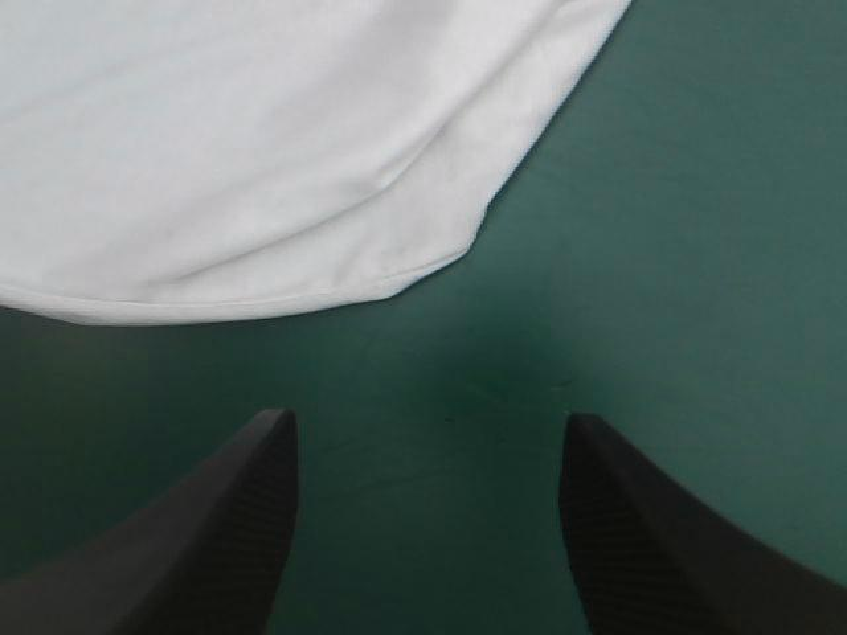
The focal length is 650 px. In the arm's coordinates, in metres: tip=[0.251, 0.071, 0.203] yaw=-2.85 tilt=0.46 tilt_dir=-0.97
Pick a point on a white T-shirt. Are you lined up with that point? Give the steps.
White T-shirt: pixel (216, 159)
Going straight down, the gripper lands at: (472, 397)
Error right in the image ≈ -0.100 m
Error up in the image ≈ 0.090 m
Image right, in the arm's axes = (cos(yaw), sin(yaw)) = (cos(-2.85), sin(-2.85)) = (-0.958, -0.287)
Image up, in the arm's axes = (-sin(yaw), cos(yaw)) = (0.287, -0.958)
Move = error right × image right + error up × image up = -0.100 × (-0.958, -0.287) + 0.090 × (0.287, -0.958) = (0.122, -0.058) m
New position = tip + move = (0.251, 0.071) + (0.122, -0.058) = (0.373, 0.013) m
Length of the move = √(0.122² + (-0.058)²) = 0.135 m
Lined up (within 0.02 m)? 0.135 ≥ 0.02, so no
